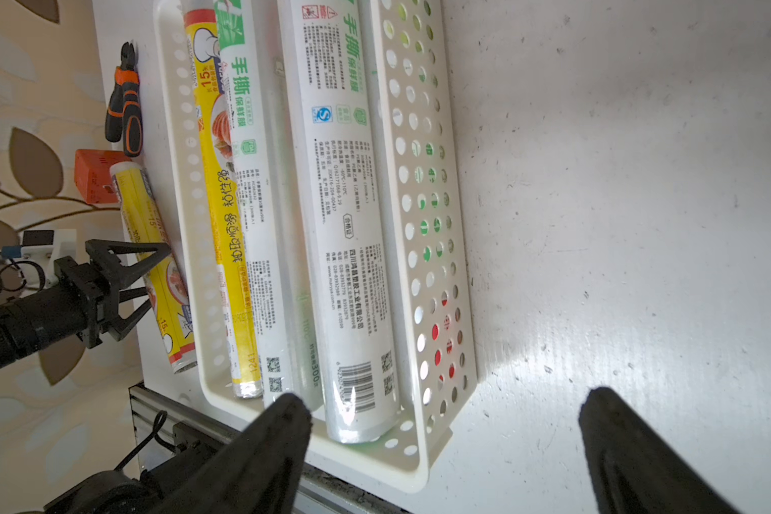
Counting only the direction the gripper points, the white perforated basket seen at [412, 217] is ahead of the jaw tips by 0.106 m.
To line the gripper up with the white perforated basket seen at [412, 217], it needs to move 0.013 m to the left.
